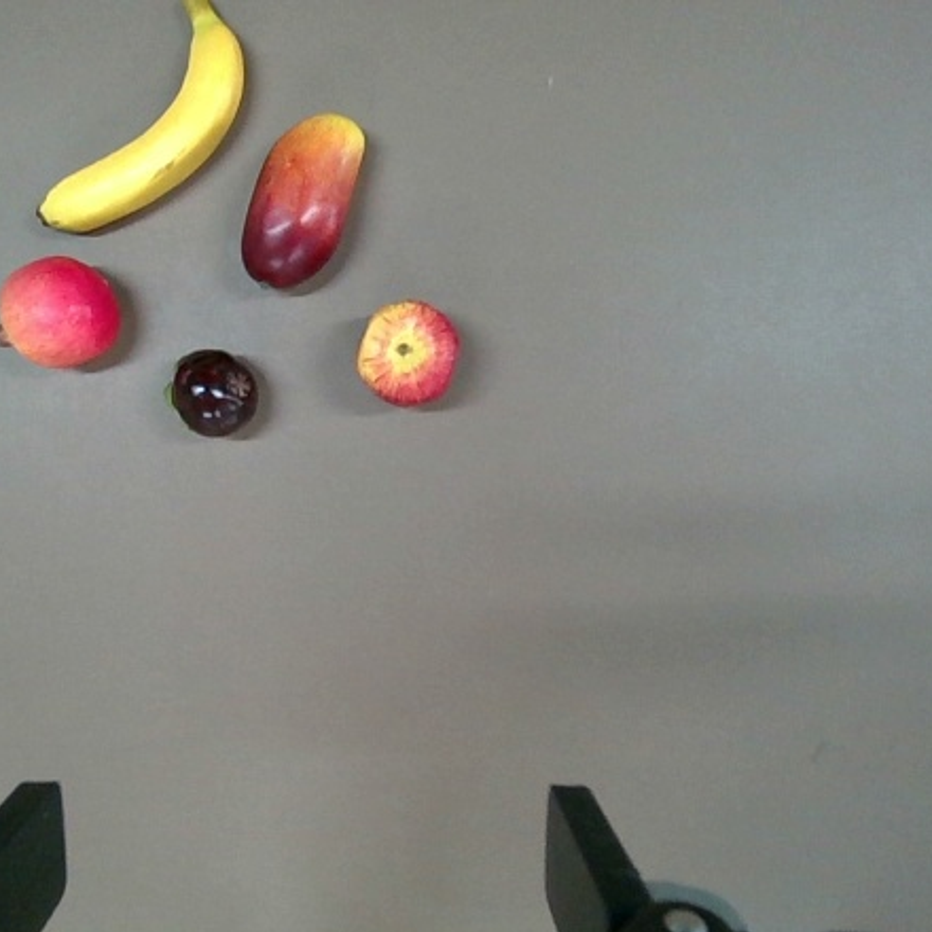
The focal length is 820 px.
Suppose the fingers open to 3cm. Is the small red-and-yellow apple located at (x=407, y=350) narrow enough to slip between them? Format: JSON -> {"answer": false}
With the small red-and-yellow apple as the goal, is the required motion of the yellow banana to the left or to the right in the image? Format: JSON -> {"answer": "right"}
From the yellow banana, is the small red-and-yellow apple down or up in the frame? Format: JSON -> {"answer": "down"}
